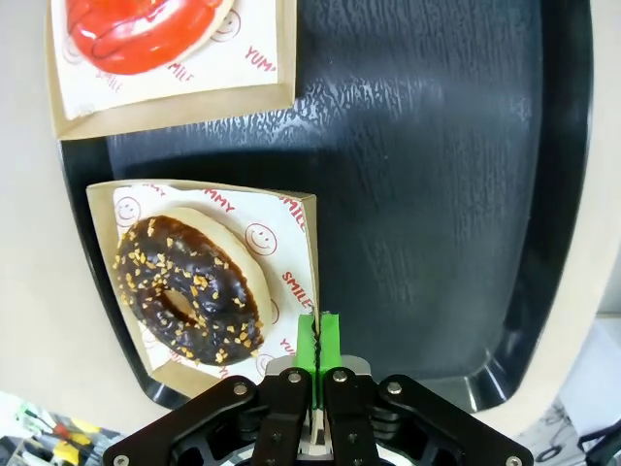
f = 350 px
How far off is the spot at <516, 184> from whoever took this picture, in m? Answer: 0.175
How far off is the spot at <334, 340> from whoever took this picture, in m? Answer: 0.122
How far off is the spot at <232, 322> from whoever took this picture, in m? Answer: 0.150
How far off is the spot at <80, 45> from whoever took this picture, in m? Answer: 0.117
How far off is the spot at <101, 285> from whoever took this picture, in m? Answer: 0.193
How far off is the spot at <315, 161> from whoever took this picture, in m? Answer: 0.176
